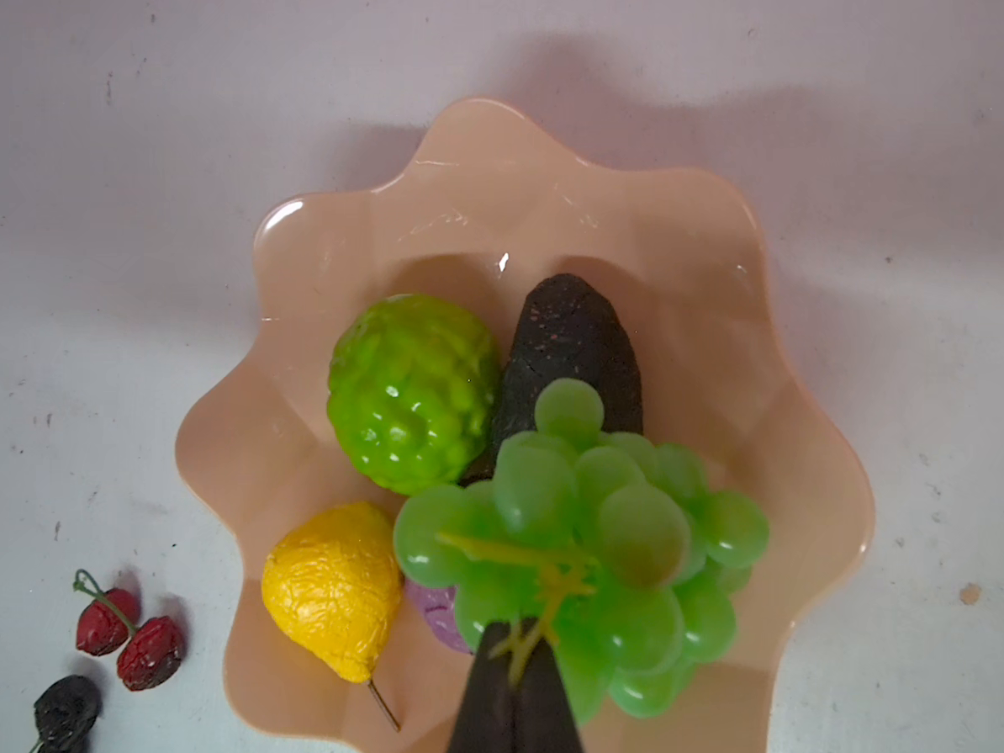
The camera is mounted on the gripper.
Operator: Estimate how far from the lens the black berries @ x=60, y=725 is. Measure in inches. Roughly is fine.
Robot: 12 in
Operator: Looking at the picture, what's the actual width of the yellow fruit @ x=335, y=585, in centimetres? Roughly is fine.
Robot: 5 cm
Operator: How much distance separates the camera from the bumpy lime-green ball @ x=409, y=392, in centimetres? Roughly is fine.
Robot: 20 cm
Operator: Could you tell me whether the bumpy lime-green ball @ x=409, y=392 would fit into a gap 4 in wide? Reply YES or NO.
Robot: YES
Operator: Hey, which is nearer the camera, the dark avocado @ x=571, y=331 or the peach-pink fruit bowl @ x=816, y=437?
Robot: the peach-pink fruit bowl
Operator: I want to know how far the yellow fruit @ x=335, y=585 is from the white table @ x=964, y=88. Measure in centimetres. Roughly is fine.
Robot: 30 cm
